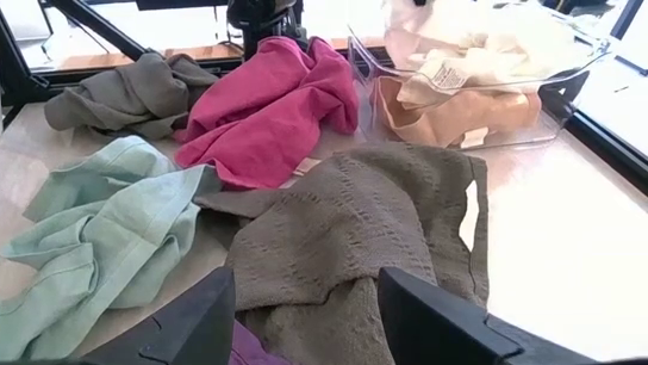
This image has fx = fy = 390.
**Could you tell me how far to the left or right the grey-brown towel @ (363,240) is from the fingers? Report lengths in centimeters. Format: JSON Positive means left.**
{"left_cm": -5}

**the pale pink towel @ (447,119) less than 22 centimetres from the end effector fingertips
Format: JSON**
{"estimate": false}

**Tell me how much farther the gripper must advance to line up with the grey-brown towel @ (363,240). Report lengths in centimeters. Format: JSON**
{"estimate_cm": 15}

